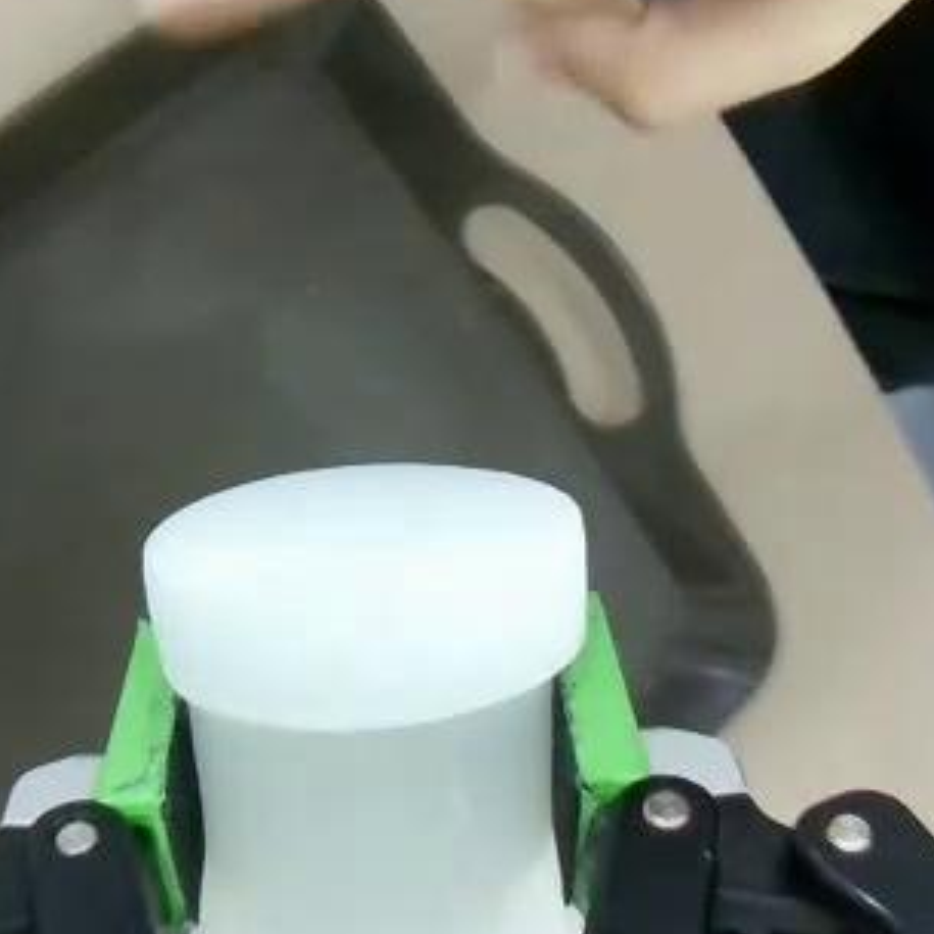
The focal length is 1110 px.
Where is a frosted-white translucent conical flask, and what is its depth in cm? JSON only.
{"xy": [372, 626], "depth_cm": 11.1}
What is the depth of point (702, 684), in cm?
36.1
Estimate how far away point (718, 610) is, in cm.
36.5
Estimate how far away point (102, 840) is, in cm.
10.1
